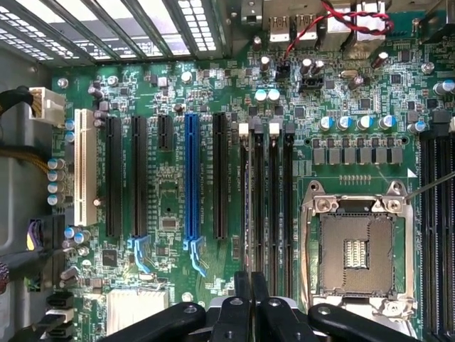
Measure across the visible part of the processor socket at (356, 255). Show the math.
Physical span ≈ 7.8 cm
Edges: (301, 255), (414, 255)
Span in pixels = 414 - 301 = 113 px
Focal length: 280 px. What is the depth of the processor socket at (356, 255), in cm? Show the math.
Depth = focal length * physical span / span in pixels = 280 * 7.8 / 113 = 19.3 cm
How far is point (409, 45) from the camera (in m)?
0.195
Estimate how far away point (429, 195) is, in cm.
18.9
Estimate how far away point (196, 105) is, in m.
0.211
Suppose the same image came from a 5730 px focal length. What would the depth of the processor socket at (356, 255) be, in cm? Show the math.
Depth = focal length * physical span / span in pixels = 5730 * 7.8 / 113 = 395.5 cm
